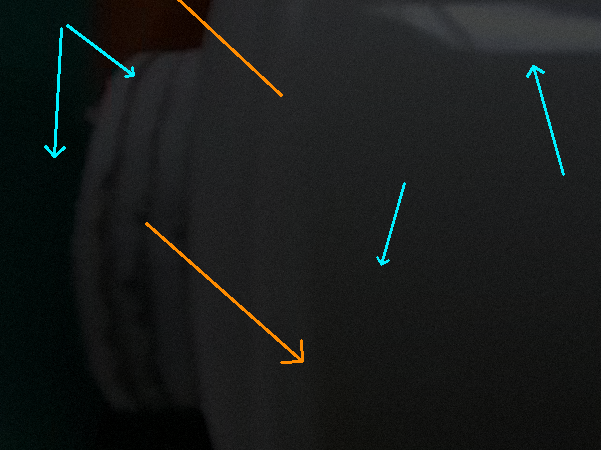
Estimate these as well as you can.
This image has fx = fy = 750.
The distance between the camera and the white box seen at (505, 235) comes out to 52 mm.
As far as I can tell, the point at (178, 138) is 60 mm from the camera.
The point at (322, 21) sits 54 mm from the camera.
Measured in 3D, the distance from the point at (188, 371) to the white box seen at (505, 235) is 29 mm.
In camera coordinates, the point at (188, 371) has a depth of 64 mm.
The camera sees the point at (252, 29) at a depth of 55 mm.
